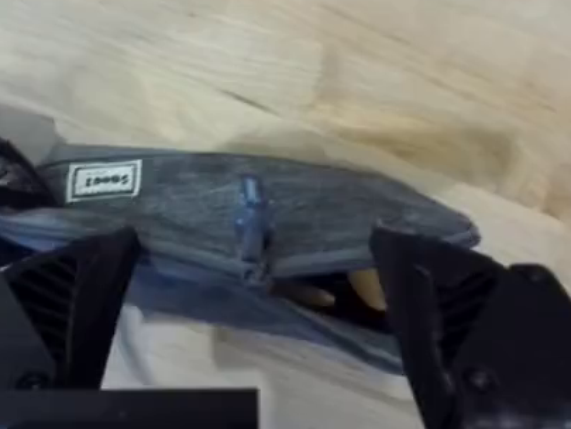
how far is point (130, 185) from point (501, 38) in real life
Measure in mm. Digits only. 222
Quick one: depth of point (392, 134)? Measure in mm. Digits only. 300
Point (130, 185) closer than point (339, 54)? (yes/no) yes
Report the depth value at point (501, 38). Measure in mm. Digits only. 299
In terms of distance from the camera, does point (315, 196) exceed point (213, 141)? (yes/no) no
Where along the depth axis is point (347, 86), counting from the camera? Measure in mm. Digits only. 296
